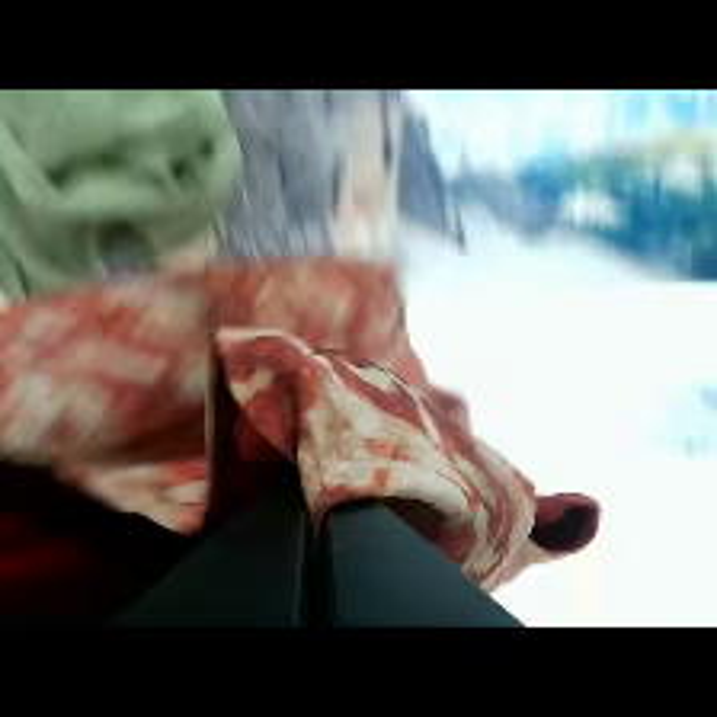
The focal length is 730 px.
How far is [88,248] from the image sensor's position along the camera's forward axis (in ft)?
2.357

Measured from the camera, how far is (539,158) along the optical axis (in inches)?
26.55

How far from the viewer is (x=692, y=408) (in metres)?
0.602

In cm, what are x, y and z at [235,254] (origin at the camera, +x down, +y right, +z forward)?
(-13.9, -7.4, 71.8)

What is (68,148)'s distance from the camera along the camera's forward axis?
0.674 meters

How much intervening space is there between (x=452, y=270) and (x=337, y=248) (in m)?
0.110

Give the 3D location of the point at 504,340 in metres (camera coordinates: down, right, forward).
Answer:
(-0.049, 0.171, 0.651)

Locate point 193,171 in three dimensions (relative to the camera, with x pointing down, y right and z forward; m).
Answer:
(-0.212, -0.111, 0.693)

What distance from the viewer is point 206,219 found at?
28.23 inches

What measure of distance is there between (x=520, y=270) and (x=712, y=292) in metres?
0.155

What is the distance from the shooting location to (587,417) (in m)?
0.618

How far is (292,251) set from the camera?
705mm

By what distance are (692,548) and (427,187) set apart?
1.266 ft

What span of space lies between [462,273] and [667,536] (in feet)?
0.912

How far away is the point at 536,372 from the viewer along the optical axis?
63.7cm

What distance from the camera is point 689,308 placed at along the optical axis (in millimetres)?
616

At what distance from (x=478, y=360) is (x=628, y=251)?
0.159 meters

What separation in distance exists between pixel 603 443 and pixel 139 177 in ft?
1.558
